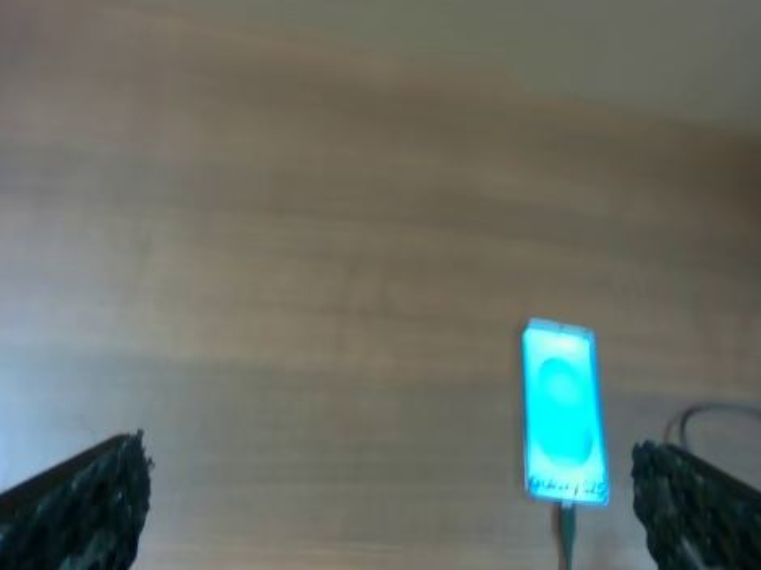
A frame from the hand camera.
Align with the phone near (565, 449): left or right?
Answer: right
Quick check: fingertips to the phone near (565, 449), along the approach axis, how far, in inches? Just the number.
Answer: 10.0
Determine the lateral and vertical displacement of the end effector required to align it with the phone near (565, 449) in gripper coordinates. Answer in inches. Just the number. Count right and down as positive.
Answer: 5.3, 9.5
